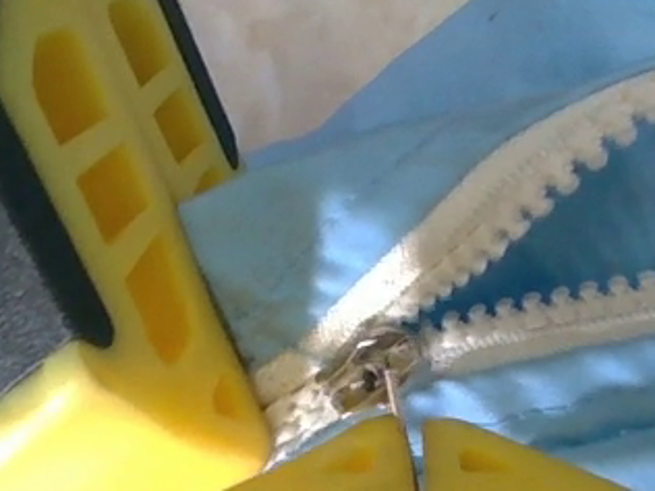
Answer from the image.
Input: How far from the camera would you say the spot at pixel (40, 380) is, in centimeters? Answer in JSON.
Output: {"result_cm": 7.5}
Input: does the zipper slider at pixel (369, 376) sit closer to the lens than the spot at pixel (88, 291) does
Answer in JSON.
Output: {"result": false}
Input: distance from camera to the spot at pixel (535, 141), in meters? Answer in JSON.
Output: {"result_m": 0.100}
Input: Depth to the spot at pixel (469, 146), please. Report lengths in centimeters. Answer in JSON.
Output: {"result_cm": 10.2}
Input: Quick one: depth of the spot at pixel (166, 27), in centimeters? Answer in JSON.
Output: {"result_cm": 11.3}
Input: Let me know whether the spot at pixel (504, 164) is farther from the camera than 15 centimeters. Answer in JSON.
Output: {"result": false}
